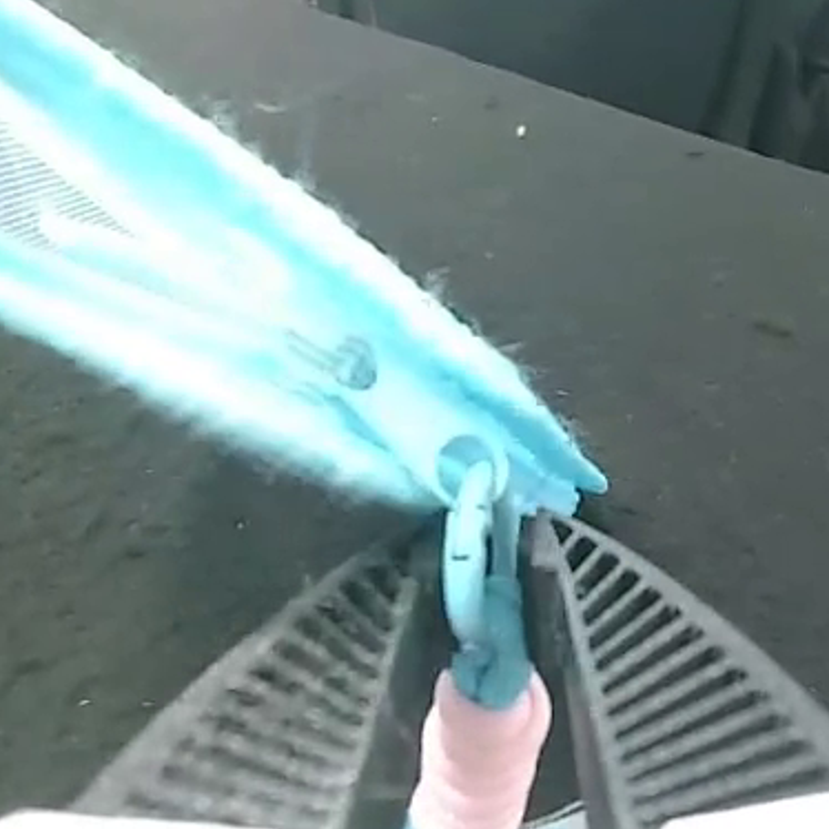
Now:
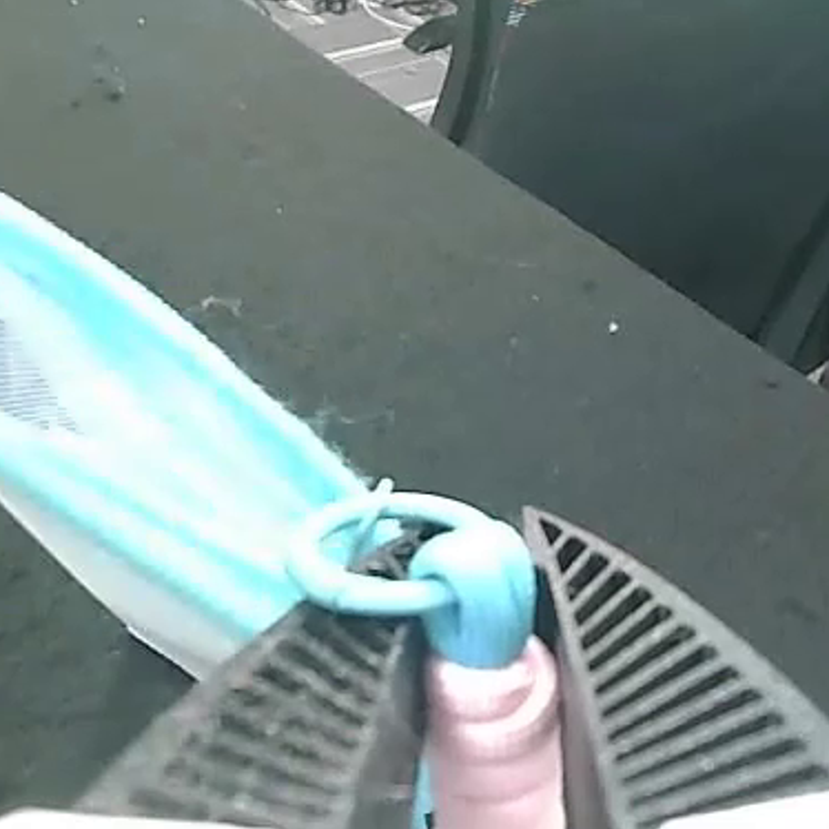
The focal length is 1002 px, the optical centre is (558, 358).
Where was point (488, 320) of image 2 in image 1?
[387, 144]
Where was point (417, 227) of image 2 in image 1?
[295, 78]
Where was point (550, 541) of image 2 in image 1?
on the gripper
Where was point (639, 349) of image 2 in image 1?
[551, 145]
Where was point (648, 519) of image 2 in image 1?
[593, 284]
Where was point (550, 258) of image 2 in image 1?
[443, 85]
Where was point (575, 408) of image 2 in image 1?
[495, 204]
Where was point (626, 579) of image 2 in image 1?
on the gripper
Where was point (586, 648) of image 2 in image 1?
on the gripper
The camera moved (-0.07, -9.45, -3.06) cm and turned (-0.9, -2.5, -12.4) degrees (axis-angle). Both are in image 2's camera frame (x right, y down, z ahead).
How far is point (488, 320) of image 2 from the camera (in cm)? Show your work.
Same point in image 1: (387, 144)
Lens distortion: small
Without the rotation = (387, 144) rotated by (0.9, 2.5, 12.4) degrees = (482, 102)
Disparity in y = 102 - 320 = -218 px
Pixels from centre = 102 - 358 = -256 px
Depth = (focal length * move down - pixels from centre * move ahead) / disparity = (1002 * (-9.45) - (-256) * (-3.06)) / (-218) = (-9468.9 - 783.36) / (-218) = -10252.26 / (-218) = 47.0 cm
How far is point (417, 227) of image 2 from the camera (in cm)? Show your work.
Same point in image 1: (295, 78)
Lens distortion: small
Without the rotation = (295, 78) rotated by (0.9, 2.5, 12.4) degrees = (407, 19)
Disparity in y = 19 - 227 = -208 px
Pixels from centre = 19 - 358 = -339 px
Depth = (focal length * move down - pixels from centre * move ahead) / disparity = (1002 * (-9.45) - (-339) * (-3.06)) / (-208) = (-9468.9 - 1037.34) / (-208) = -10506.24 / (-208) = 50.5 cm
